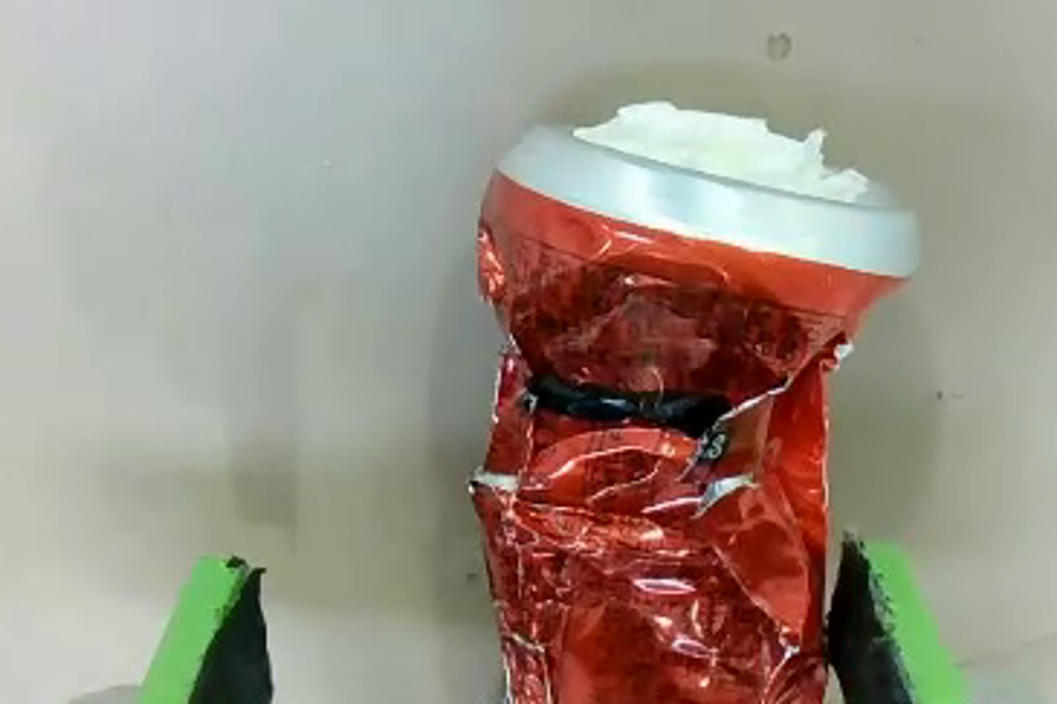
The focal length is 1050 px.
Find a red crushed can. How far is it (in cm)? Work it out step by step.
Position in the image: (658, 534)
Edge pixels: (477, 521), (828, 533)
Size in the image = √((828 − 477)² + (533 − 521)²) = 351 px
Physical size ≈ 4.4 cm
Depth = focal length × physical size ÷ size in the image = 1050 × 4.4 ÷ 351 = 13.2 cm
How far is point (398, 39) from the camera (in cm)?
13.9
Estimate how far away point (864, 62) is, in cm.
14.2
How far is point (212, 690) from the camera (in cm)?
11.5
